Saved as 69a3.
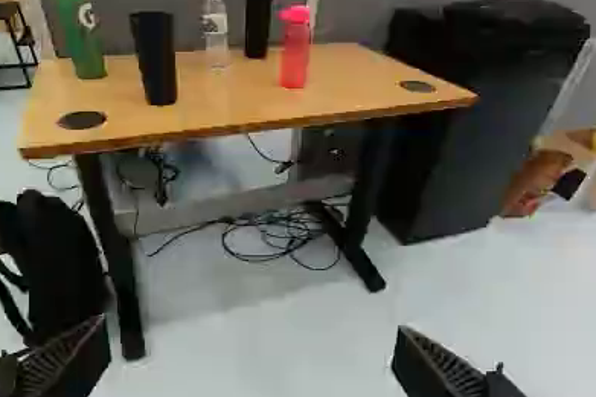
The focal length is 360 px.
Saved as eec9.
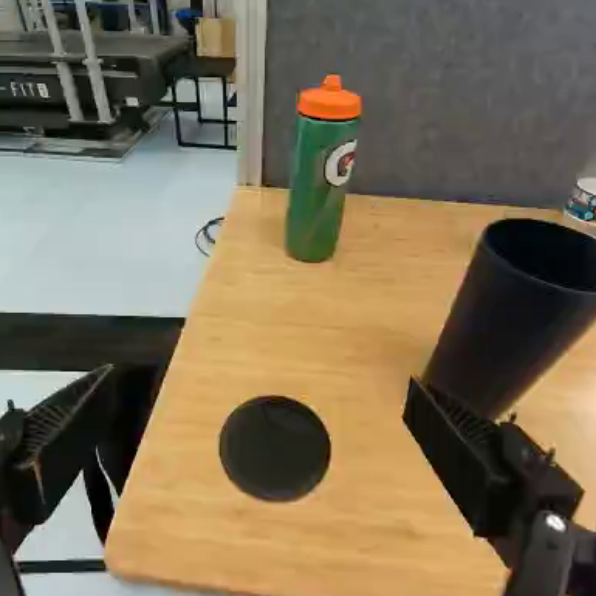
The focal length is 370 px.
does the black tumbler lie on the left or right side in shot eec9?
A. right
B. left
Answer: A.
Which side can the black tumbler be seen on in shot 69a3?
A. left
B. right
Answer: A.
